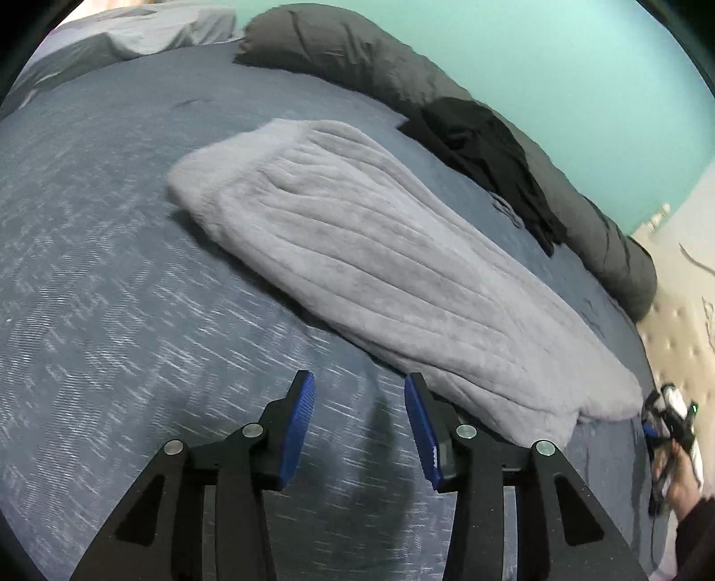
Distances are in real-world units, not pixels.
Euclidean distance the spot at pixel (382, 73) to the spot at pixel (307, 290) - 25.7 inches
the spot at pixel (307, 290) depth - 5.7 inches
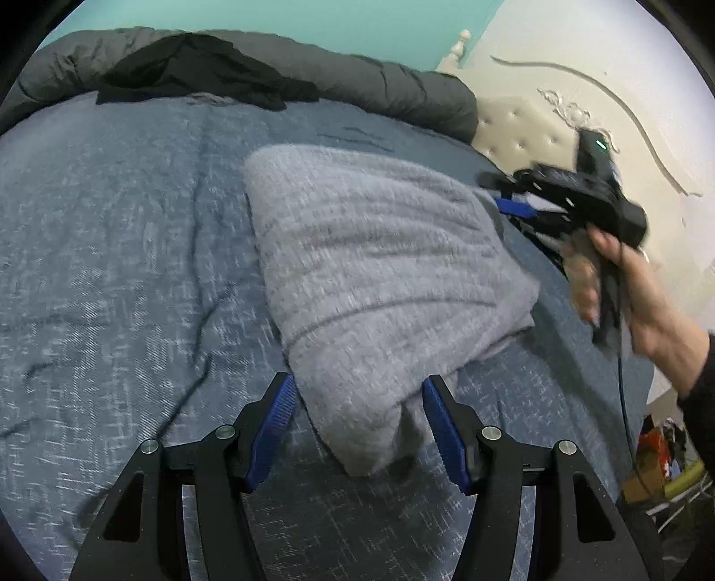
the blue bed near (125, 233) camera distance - 6.0 inches
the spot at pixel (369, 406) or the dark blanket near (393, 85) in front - the spot at pixel (369, 406)
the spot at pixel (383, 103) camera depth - 27.6 inches
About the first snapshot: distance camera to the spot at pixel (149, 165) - 6.0 inches
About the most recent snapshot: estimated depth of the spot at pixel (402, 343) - 5.4 inches
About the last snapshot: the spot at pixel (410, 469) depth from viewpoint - 5.5 inches
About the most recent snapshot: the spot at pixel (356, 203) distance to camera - 6.2 inches
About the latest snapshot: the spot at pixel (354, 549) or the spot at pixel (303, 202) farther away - the spot at pixel (303, 202)
